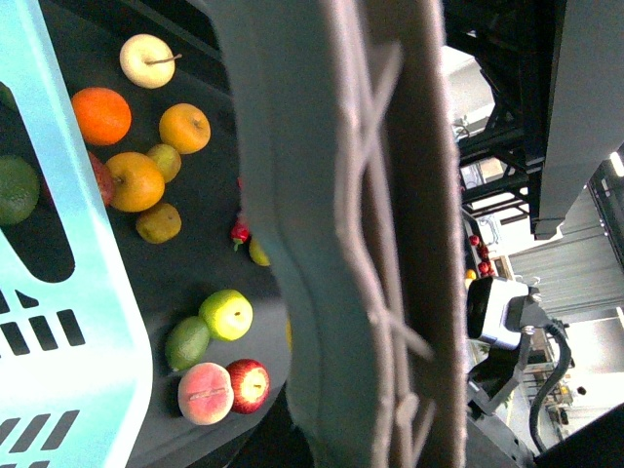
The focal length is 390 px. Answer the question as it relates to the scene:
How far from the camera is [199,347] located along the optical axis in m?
0.548

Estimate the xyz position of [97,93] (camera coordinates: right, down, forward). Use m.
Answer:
(-0.275, -0.187, 0.497)

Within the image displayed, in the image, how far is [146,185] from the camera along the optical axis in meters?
0.510

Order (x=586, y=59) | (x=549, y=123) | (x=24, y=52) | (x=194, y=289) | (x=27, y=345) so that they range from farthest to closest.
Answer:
(x=194, y=289), (x=549, y=123), (x=586, y=59), (x=27, y=345), (x=24, y=52)

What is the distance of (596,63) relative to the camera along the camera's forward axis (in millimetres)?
336

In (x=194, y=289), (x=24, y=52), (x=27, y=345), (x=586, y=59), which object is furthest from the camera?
(x=194, y=289)

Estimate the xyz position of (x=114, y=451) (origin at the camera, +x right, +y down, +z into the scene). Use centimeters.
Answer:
(-9.6, 10.5, 18.8)

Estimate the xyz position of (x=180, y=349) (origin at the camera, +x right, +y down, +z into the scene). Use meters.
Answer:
(-0.178, 0.153, 0.529)

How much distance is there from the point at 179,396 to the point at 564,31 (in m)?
0.566

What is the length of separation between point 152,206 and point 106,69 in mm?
230

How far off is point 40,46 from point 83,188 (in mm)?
66

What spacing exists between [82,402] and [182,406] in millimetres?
322

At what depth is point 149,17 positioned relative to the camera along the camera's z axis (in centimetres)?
60.6

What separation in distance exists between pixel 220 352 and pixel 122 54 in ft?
1.598

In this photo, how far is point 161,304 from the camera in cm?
55.6

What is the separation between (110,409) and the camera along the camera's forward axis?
209 millimetres

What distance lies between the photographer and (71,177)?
0.190 meters

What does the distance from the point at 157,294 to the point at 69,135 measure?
0.405 metres

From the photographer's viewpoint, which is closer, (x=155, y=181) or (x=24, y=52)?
(x=24, y=52)

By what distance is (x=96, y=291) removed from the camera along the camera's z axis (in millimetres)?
207

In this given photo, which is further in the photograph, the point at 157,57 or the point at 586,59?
the point at 157,57

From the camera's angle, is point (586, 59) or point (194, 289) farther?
point (194, 289)

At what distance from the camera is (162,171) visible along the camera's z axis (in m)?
0.579
